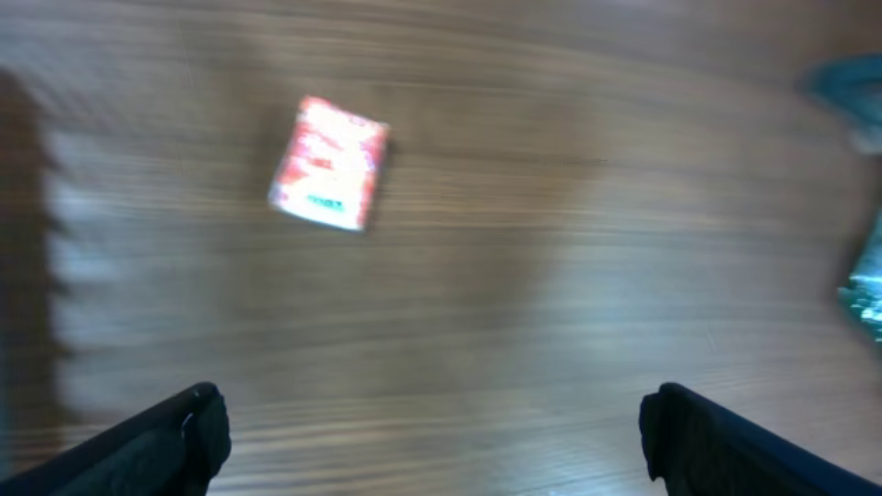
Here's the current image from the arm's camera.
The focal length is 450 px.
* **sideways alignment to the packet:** 7 centimeters left
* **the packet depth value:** 28 centimeters
